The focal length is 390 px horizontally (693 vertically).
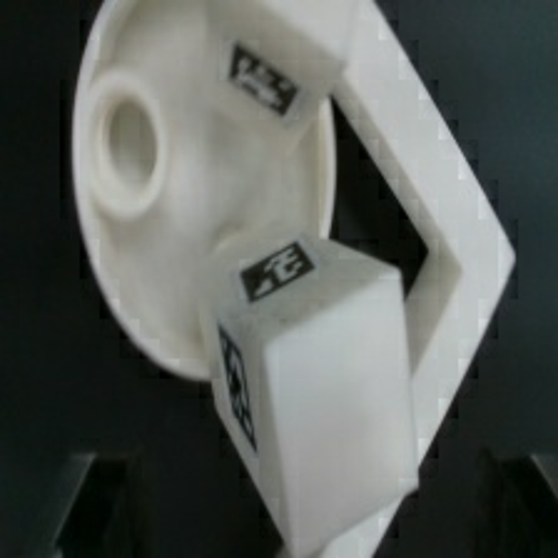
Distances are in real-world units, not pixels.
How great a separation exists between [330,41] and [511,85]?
15.6cm

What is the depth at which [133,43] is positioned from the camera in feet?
0.54

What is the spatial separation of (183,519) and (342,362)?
138mm

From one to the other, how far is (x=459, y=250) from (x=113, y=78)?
150 mm

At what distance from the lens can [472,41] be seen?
20.1 centimetres

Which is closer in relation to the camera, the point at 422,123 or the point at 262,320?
the point at 262,320

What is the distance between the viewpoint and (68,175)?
0.18 m

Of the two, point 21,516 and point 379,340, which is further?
point 21,516

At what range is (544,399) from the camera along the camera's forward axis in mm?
231

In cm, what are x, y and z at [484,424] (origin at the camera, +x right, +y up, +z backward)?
(11.5, -4.8, -22.6)

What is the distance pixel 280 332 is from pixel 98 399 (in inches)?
5.19

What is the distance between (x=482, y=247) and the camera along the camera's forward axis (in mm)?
180

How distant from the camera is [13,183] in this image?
0.565 feet

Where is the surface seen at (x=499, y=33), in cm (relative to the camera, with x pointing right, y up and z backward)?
(11.1, 7.0, -20.3)

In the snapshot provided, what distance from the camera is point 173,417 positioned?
195 mm

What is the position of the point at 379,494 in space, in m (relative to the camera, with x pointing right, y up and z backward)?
(0.025, -0.032, -0.102)

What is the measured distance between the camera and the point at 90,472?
7.5cm

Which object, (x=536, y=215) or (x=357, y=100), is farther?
(x=536, y=215)

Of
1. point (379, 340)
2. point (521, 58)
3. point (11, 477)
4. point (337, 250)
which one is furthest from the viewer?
point (521, 58)

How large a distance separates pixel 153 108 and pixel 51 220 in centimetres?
6.4

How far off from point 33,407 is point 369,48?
0.578 ft

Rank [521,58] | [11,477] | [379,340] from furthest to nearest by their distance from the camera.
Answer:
1. [521,58]
2. [11,477]
3. [379,340]

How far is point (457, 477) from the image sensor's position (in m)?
0.23
